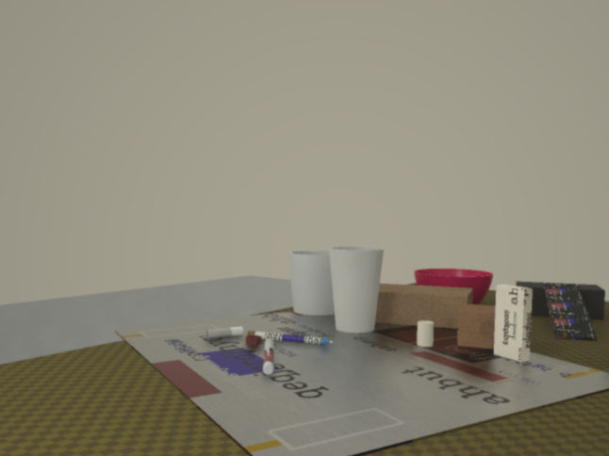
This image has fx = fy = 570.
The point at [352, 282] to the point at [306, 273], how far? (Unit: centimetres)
14 cm
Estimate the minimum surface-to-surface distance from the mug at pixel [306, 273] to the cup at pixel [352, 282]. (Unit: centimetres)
6 cm
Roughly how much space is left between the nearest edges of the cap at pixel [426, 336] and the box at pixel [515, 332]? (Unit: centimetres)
7 cm
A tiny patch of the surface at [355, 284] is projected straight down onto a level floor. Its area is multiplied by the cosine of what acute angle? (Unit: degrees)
84 deg
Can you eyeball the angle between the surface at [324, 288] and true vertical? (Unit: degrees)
5 deg
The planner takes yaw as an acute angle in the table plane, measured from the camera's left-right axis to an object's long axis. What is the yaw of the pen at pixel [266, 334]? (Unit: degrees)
22 deg
